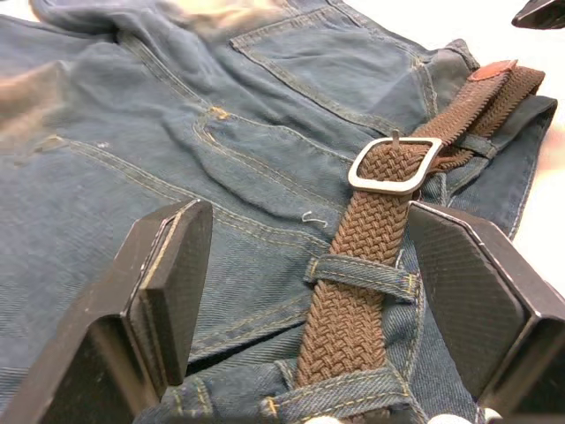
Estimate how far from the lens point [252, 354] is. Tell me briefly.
Looks like 5.7 in.
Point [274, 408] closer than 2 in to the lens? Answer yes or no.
No
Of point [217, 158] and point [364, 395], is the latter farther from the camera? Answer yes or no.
No
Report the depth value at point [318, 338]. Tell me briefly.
Estimated at 5.6 in.
